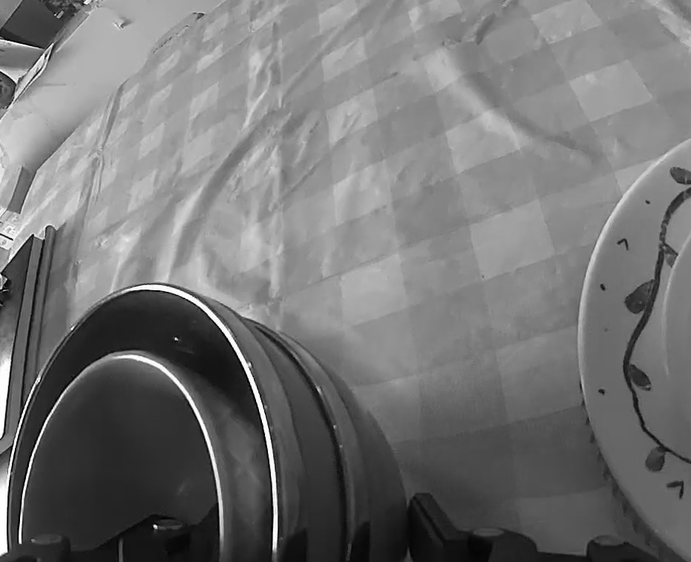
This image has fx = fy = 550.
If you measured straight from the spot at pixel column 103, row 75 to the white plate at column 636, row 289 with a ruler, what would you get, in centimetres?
~177.7 cm

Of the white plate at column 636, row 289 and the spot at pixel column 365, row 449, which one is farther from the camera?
the white plate at column 636, row 289

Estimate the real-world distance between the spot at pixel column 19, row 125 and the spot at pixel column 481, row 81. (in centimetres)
~189.4 cm

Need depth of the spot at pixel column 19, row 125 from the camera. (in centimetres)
~165.0 cm

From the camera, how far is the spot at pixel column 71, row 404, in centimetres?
~14.4 cm

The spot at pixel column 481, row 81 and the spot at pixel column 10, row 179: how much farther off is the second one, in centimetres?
~144.2 cm

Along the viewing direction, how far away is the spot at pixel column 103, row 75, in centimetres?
~156.8 cm

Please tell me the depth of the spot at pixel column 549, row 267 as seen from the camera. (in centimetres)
~19.5 cm

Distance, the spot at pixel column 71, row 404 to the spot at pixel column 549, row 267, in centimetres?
~16.6 cm

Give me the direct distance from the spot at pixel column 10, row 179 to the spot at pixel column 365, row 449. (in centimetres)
~200.6 cm

